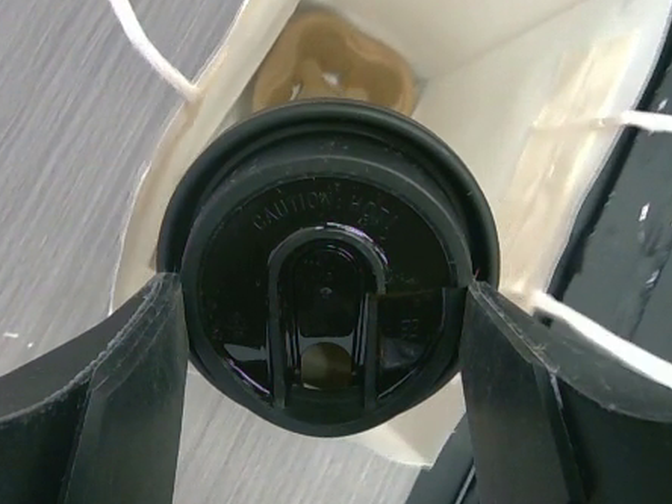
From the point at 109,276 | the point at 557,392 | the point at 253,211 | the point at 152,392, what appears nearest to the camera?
the point at 557,392

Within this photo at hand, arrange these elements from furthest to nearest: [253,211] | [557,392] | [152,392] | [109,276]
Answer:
[109,276], [253,211], [152,392], [557,392]

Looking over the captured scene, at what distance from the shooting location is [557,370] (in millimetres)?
87

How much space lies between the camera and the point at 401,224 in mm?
133

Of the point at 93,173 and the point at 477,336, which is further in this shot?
the point at 93,173

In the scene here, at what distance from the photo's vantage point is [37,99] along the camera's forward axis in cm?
49.3

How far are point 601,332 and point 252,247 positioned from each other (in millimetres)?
405

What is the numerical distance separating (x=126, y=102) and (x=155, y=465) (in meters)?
0.438

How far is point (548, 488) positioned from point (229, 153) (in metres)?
0.096

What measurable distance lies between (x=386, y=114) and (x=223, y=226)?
0.046 m

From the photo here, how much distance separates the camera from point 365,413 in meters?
0.144

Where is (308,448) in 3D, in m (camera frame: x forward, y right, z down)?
(0.463, -0.021, 0.150)

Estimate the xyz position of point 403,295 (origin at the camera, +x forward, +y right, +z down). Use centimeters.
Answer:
(13.8, 1.5, 1.0)

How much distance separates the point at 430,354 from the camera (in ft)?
0.468

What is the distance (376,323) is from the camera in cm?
13.9

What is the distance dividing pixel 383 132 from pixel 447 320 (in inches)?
1.83

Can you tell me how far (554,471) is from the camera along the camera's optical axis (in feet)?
0.270

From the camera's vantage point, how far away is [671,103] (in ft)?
1.585

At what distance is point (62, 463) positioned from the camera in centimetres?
7.4

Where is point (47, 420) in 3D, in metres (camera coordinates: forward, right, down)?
(0.070, -0.033, 0.019)

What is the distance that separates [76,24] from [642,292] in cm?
51.9

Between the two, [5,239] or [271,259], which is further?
[5,239]

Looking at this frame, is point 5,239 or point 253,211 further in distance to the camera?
point 5,239
